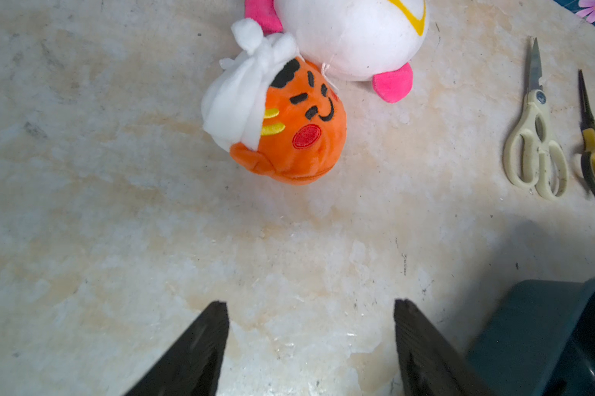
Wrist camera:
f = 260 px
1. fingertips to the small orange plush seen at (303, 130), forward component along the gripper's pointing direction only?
8 cm
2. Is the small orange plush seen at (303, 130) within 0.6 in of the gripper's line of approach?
no
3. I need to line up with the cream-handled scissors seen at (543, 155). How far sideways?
right: 25 cm
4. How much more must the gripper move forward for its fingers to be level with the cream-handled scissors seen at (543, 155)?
20 cm
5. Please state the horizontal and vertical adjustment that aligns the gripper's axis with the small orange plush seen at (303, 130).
left: 1 cm / up: 4 cm
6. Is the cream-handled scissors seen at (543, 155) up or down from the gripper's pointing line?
down
